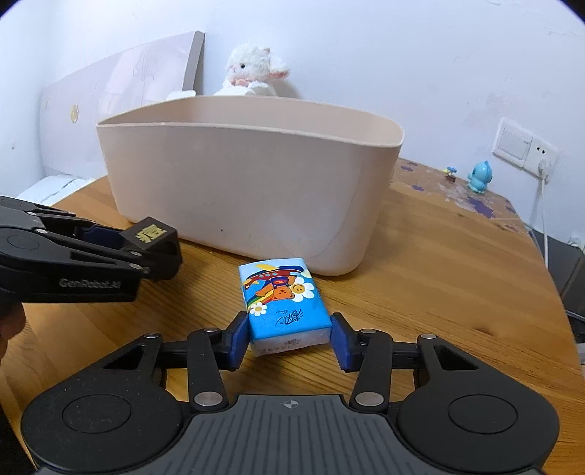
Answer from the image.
1. Scanned at equal distance, which of the blue cartoon tissue pack or the beige plastic bin located at (255, 177) would fill fewer pixels of a time-of-flight sensor's image?
the blue cartoon tissue pack
2. Which of the blue cartoon tissue pack or the beige plastic bin located at (255, 177) would be the wrong answer to 'which is smaller in real life?'
the beige plastic bin
